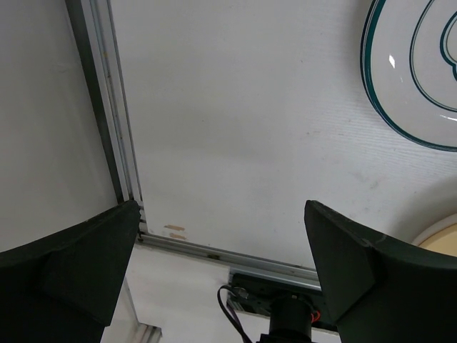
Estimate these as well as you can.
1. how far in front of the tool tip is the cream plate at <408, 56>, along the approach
12.9 centimeters
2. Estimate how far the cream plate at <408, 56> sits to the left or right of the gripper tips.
14.8 centimeters right
